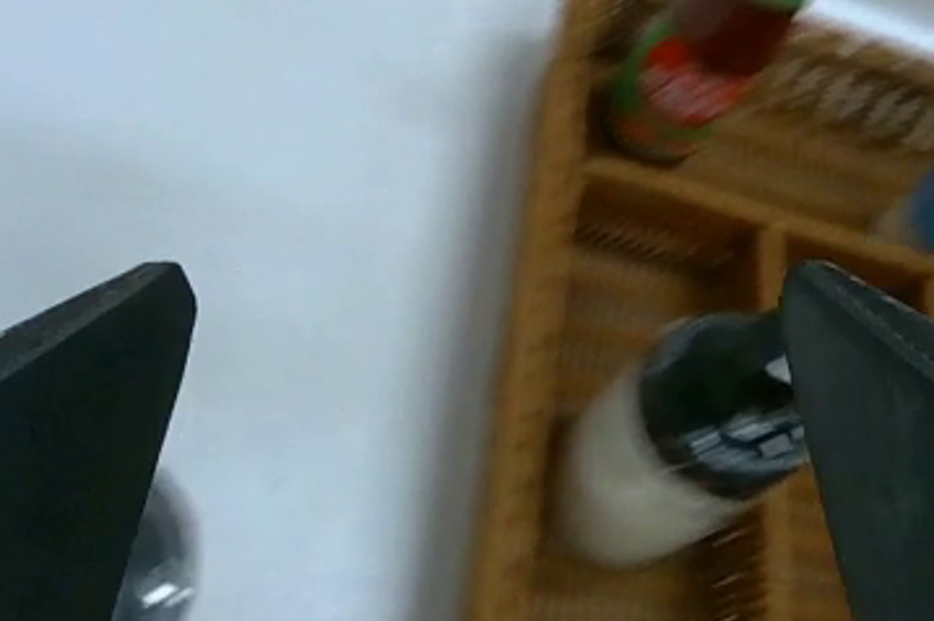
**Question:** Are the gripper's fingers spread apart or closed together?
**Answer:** They are spread apart.

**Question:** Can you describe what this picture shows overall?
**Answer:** Two dark gripper fingers reach in from the left and right over a pale surface and a brown woven organizer with compartments. The organizer holds a whitish container with a dark top and a red and green item, with a bit of something blue at the right edge. The picture is blurry, and a shiny rounded object is partly hidden behind the left finger.

**Question:** Camera distance of the black lid located at (x=703, y=435), in inches?
**Answer:** roughly 12.2 inches

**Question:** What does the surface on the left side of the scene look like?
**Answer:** It is a plain, pale white or light bluish surface.

